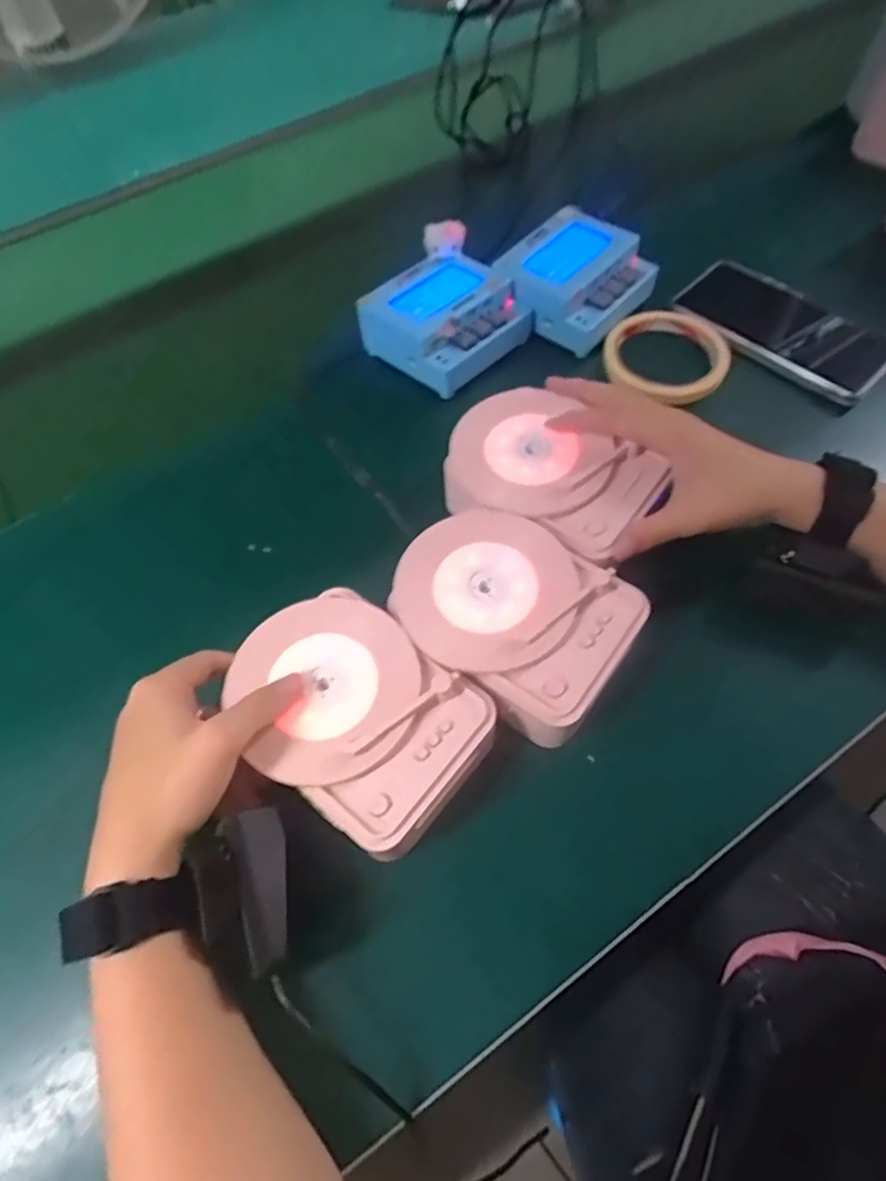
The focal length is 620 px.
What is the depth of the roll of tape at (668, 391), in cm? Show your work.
Endpoints: (602, 358), (732, 358)
Physical size: about 10.4 cm
Size in pixels = 732 - 602 = 130 px
Distance from the camera = focal length * physical size / size in pixels = 620 * 10.4 / 130 = 49.6 cm
